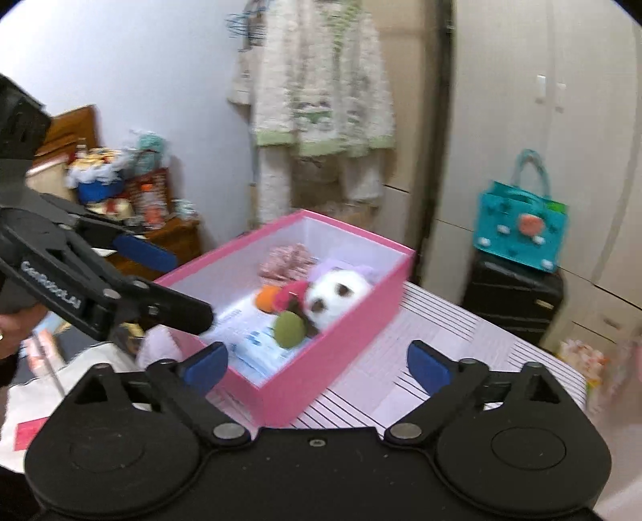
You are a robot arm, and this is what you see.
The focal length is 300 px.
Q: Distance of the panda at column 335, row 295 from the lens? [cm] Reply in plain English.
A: 33.4 cm, roughly.
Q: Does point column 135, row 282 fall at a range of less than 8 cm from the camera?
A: no
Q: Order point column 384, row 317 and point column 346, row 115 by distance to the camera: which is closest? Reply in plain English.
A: Point column 384, row 317 is the nearer one.
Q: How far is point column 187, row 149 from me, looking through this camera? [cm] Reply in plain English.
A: Somewhere near 123.0 cm.
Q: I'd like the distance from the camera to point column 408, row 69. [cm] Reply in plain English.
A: Point column 408, row 69 sits about 93.0 cm away.
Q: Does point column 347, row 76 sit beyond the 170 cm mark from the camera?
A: no
